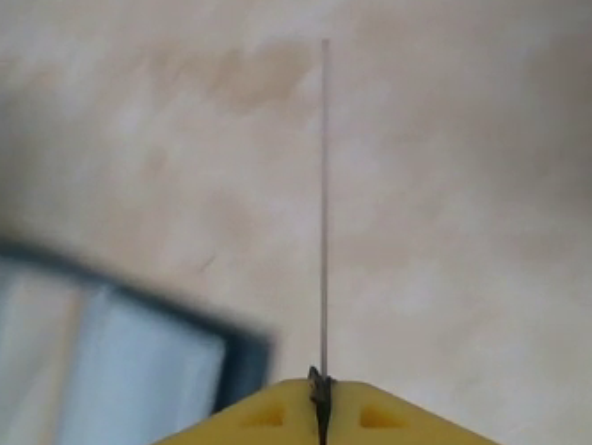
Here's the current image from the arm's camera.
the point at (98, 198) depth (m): 0.294
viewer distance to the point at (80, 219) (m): 0.299
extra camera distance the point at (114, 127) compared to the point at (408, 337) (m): 0.069
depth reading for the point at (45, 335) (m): 0.306
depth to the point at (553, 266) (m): 0.200
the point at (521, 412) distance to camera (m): 0.204
